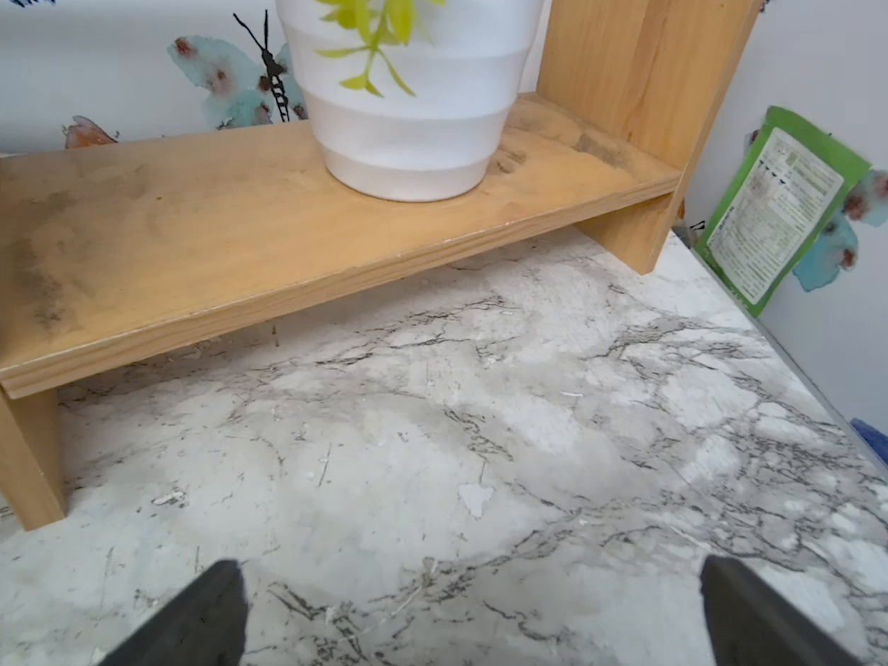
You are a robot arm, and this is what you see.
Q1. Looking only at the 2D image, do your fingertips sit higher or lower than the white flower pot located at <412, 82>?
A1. lower

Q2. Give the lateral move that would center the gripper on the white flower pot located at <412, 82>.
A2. left 2.2 centimeters

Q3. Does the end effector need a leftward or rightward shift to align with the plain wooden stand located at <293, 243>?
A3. left

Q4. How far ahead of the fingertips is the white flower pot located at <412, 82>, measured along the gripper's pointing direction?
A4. 14.9 centimeters

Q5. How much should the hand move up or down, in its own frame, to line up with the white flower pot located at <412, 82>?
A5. up 8.2 centimeters

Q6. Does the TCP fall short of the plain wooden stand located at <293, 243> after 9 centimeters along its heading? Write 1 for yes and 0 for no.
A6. 1

